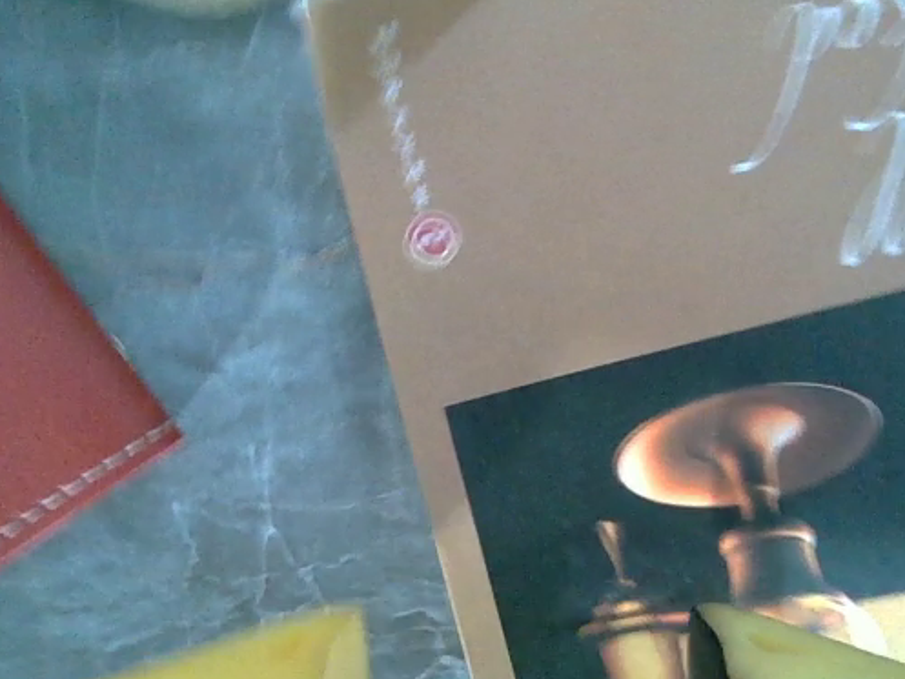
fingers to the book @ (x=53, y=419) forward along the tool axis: 0.014 meters
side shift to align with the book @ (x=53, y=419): left by 0.064 meters
